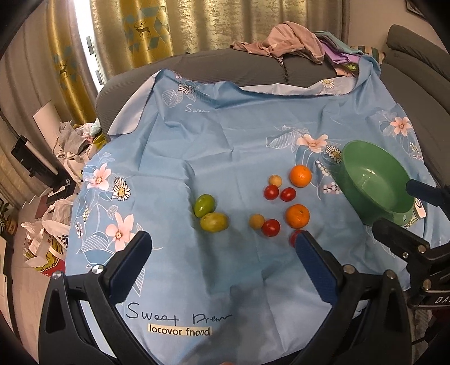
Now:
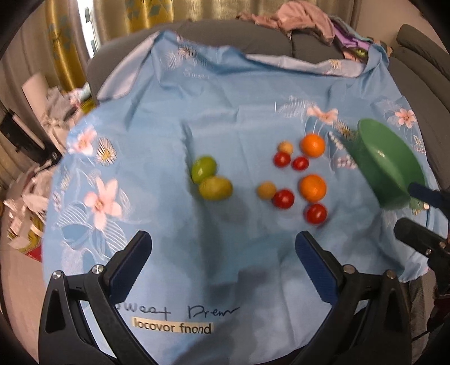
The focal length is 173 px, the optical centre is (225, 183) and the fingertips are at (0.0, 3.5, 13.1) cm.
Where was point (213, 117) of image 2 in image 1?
[211, 157]
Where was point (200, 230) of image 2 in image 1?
[202, 256]
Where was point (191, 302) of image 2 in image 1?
[194, 311]
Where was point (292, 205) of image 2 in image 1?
[278, 233]
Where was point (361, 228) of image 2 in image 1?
[345, 247]
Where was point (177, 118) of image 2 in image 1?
[181, 159]
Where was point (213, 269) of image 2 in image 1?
[211, 286]
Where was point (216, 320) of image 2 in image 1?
[214, 325]
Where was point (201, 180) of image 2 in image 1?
[202, 215]
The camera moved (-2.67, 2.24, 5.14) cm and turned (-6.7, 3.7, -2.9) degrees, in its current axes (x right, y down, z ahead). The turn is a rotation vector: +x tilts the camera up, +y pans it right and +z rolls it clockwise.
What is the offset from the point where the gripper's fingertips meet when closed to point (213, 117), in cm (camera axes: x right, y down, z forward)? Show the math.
In image 1: (211, 157)
Lens distortion: too large to triangulate
Depth by eye ≈ 30.9 cm
Right of the camera ≈ -2.4 cm
Down from the camera ≈ -12.5 cm
Offset = (right, down, depth) - fingertips = (-2.4, -12.5, 30.9) - (0.0, 3.5, 13.1) = (-2.4, -16.0, 17.8) cm
Between the fingers? no
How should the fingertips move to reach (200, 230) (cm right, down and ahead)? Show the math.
In image 1: (202, 256)
Lens distortion: too large to triangulate
Depth by eye ≈ 19.1 cm
Right of the camera ≈ -2.9 cm
Down from the camera ≈ 5.3 cm
Offset = (right, down, depth) - fingertips = (-2.9, 5.3, 19.1) - (0.0, 3.5, 13.1) = (-2.9, 1.8, 6.0) cm
Between the fingers? no
